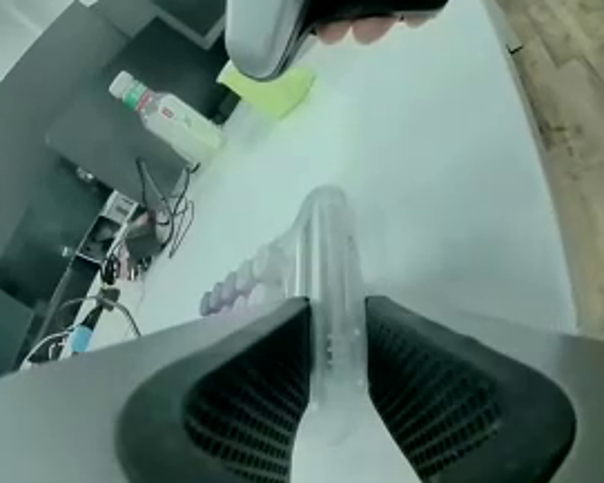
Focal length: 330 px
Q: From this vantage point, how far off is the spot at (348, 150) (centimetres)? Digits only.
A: 23.9
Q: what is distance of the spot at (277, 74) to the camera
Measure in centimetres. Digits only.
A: 13.8
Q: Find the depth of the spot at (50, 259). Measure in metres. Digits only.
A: 0.675
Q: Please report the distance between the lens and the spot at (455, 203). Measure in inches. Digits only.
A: 5.8
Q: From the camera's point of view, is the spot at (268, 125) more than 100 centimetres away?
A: no
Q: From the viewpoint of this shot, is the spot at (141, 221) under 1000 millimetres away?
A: yes
